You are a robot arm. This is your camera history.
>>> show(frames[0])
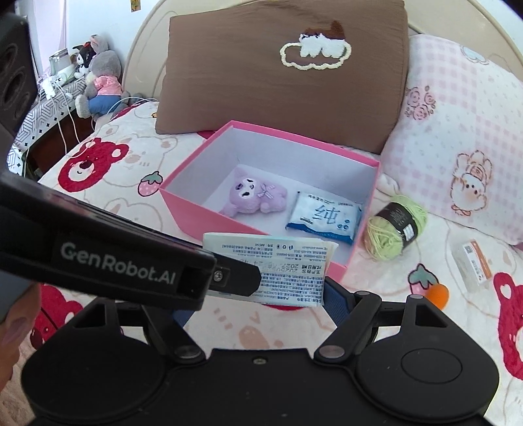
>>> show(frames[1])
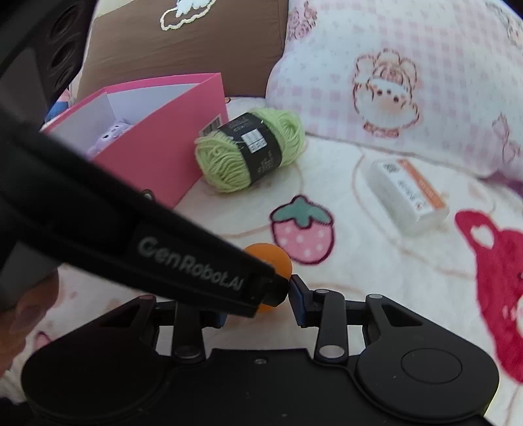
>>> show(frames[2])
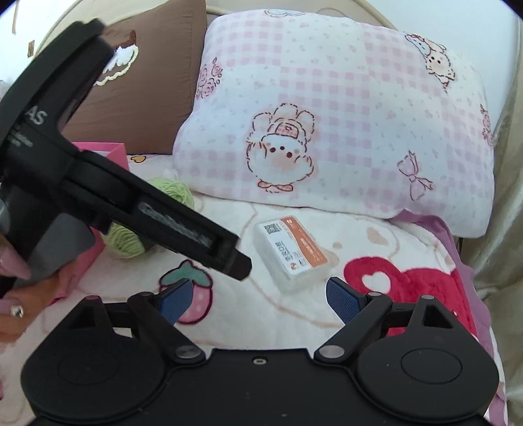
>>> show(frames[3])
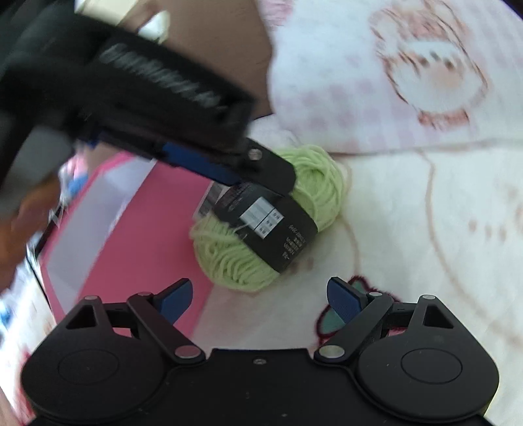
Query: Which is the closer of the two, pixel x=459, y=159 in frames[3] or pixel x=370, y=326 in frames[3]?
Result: Pixel x=370, y=326 in frames[3], I think.
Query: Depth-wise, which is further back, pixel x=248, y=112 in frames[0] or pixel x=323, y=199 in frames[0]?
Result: Pixel x=248, y=112 in frames[0] is deeper.
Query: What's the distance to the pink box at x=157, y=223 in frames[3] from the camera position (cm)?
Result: It's roughly 17.3cm from the lens.
